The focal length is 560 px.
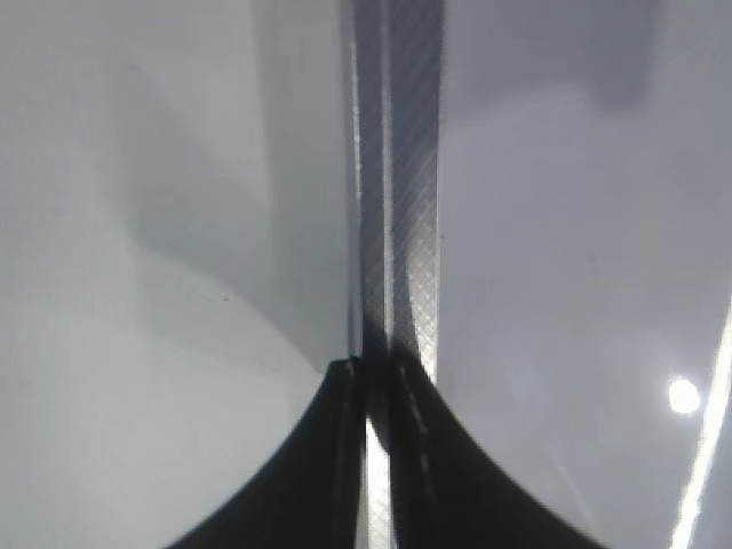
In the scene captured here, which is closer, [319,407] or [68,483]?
[319,407]

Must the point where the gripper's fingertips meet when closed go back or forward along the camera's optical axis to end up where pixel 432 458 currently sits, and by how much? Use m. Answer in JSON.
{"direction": "back", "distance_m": 0.039}

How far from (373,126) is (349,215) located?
0.022 metres

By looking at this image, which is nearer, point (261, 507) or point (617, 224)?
point (261, 507)

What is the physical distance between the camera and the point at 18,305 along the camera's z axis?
0.133m

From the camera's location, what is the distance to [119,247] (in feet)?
0.427

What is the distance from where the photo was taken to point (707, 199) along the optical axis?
0.145 meters

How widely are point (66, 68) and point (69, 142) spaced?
15 millimetres

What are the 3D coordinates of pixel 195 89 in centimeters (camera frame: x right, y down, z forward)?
(-3.6, -3.5, 11.9)

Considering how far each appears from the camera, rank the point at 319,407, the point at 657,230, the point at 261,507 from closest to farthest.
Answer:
the point at 261,507 → the point at 319,407 → the point at 657,230

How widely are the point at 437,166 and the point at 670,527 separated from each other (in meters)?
0.147

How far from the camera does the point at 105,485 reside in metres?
0.156

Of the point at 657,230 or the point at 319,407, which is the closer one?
the point at 319,407

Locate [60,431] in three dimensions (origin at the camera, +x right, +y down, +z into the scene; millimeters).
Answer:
(-79, 46, 147)

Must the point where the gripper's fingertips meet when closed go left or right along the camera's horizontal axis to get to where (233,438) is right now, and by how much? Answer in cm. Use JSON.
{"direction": "left", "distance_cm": 3.9}

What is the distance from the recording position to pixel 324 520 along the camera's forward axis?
66 mm

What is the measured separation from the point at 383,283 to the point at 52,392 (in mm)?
88

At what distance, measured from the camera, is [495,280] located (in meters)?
0.146

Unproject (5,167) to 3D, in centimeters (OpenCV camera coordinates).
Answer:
(-7.7, -1.9, 12.0)

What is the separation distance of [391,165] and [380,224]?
0.047 feet

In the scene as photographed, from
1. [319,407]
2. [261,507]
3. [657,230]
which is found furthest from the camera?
[657,230]

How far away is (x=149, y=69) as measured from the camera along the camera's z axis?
0.117 m

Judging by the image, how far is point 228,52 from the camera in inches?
4.61

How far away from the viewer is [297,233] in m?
0.133

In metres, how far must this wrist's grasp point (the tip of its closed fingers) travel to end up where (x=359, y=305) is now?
0.030

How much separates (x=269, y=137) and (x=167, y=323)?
53 mm

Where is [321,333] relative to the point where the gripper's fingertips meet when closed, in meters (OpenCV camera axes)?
(-0.014, -0.015, 0.024)
